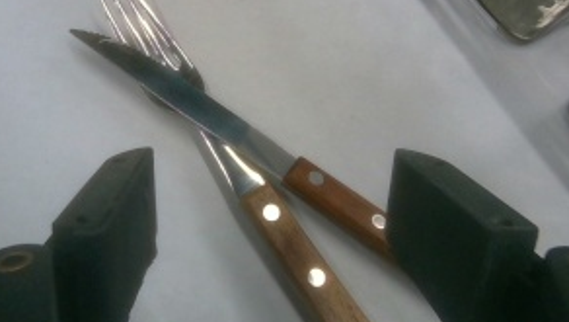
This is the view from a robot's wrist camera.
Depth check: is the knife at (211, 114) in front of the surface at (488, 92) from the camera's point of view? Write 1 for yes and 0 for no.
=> 1
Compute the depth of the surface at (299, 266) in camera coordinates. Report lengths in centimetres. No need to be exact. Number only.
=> 15
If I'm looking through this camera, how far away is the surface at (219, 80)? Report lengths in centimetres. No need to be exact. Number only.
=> 18
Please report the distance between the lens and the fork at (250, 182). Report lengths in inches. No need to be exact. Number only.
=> 6
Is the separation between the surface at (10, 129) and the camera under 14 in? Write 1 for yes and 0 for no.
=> 1
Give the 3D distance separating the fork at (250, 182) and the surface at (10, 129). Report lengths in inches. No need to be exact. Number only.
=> 4
